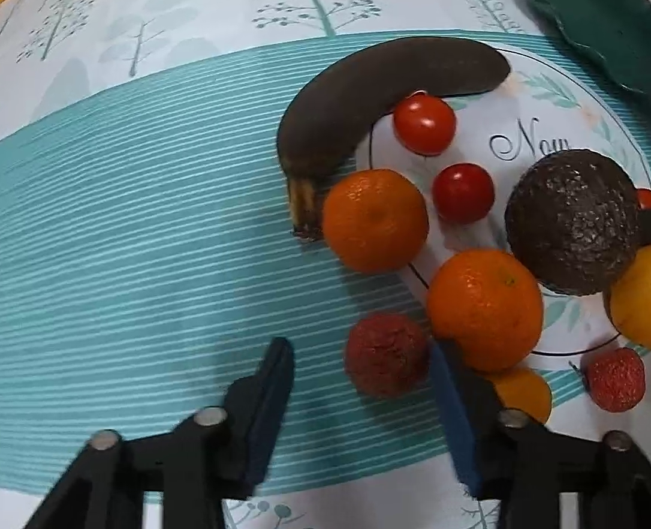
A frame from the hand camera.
[request] Are the camera and the lychee near column 387, row 355 less than 8.4 centimetres apart?
[reply] no
[request] Estimate the distance between the camera and pixel column 77, row 232. In centimeters, please. A rough figure will do.
[reply] Looks like 16 centimetres.
[request] Depth reading at pixel column 120, row 203, in centimeters? A rough figure will do.
[reply] 16 centimetres from the camera.
[request] Let me know the depth of pixel column 341, row 15. In centimeters, please. A rough figure will do.
[reply] Depth: 20 centimetres.
[request] For this image, is pixel column 156, row 431 less than 30 centimetres away from the camera?
[reply] yes
